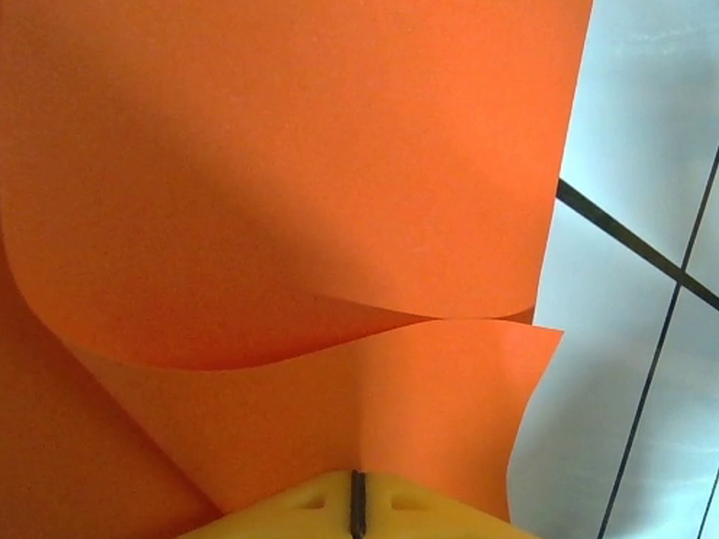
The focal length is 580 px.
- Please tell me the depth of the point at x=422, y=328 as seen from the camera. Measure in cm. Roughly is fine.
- roughly 10 cm
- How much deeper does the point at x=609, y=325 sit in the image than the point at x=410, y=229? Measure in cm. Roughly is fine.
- roughly 5 cm
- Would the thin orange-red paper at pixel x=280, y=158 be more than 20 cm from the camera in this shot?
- no
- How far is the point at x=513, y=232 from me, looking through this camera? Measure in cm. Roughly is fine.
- roughly 11 cm
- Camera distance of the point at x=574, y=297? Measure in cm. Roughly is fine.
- roughly 13 cm
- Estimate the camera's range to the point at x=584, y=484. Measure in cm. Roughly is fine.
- roughly 15 cm
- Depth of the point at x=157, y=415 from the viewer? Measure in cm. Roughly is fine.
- roughly 7 cm
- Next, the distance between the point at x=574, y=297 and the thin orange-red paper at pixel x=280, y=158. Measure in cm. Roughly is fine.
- roughly 8 cm
